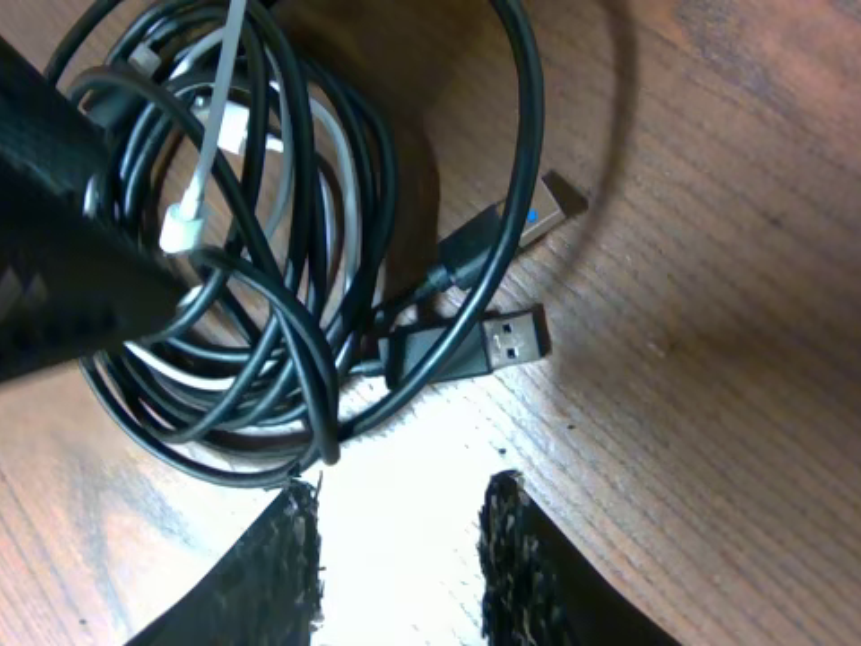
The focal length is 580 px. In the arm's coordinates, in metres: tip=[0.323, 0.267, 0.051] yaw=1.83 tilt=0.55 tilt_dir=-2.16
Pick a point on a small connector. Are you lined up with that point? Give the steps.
Small connector: pixel (504, 343)
Going straight down, the gripper lands at: (477, 451)
Error right in the image ≈ 0.007 m
Error up in the image ≈ 0.028 m
Image right, in the arm's axes = (cos(yaw), sin(yaw)) = (cos(1.83), sin(1.83)) = (-0.256, 0.967)
Image up, in the arm's axes = (-sin(yaw), cos(yaw)) = (-0.967, -0.256)
Move = error right × image right + error up × image up = 0.007 × (-0.256, 0.967) + 0.028 × (-0.967, -0.256) = (-0.029, 0.000) m
Goal = tip + move = (0.323, 0.267) + (-0.029, 0.000) = (0.294, 0.267) m
Length of the move = √((-0.029)² + 0.000²) = 0.029 m
Lined up (within 0.02 m)? 0.029 ≥ 0.02, so no
